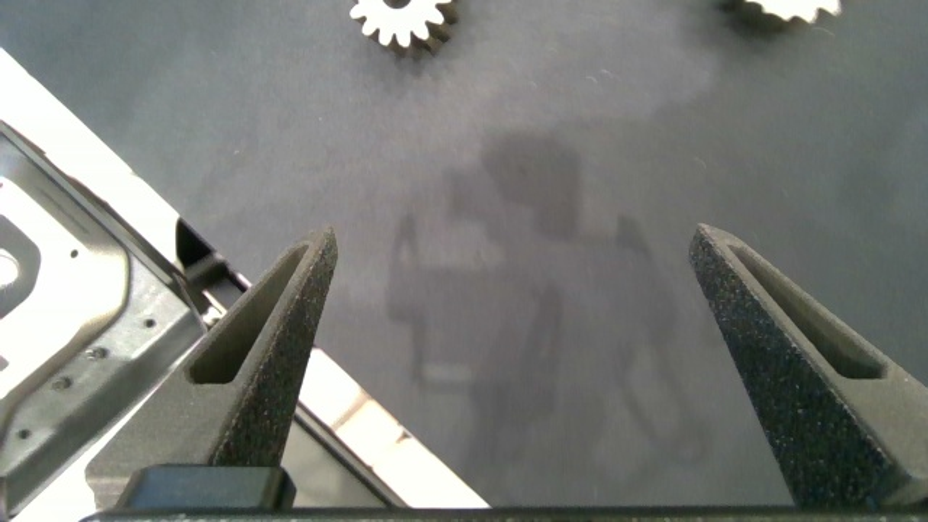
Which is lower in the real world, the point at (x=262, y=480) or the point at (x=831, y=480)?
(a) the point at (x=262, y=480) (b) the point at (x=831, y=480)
(b)
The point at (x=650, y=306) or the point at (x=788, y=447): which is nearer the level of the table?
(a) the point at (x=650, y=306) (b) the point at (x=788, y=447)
(a)
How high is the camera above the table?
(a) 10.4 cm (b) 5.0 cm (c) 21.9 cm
(c)
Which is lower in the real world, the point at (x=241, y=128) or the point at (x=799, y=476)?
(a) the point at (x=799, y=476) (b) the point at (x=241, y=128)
(b)
